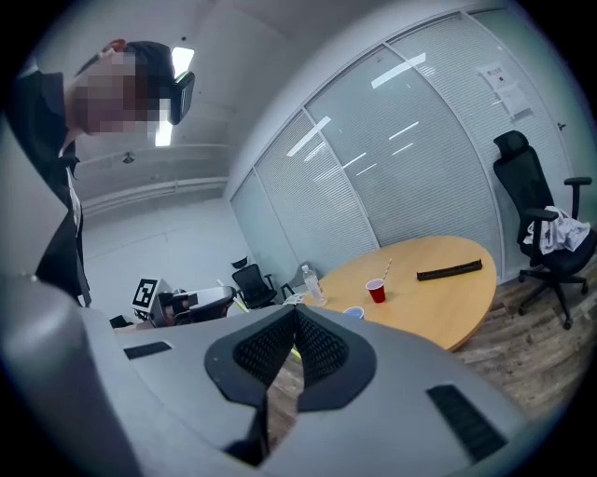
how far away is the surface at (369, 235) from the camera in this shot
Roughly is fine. ~4 ft.
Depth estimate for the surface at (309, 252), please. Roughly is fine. ~6 ft.
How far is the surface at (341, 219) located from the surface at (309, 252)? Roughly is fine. ~2 ft.
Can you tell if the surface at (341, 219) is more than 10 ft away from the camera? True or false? False.
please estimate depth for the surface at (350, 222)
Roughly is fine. ~4 ft.
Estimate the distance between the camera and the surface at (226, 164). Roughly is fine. ~8 ft.
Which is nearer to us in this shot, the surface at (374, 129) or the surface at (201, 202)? The surface at (374, 129).
